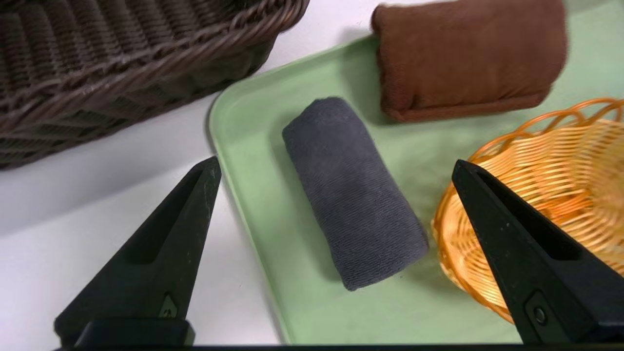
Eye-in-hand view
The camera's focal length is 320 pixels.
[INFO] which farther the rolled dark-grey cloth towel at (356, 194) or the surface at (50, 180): surface at (50, 180)
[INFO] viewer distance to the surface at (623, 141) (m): 0.208
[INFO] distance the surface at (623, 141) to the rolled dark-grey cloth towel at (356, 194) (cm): 18.7
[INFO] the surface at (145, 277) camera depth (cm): 7.0
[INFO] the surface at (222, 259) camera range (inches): 8.9
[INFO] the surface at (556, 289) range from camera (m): 0.070
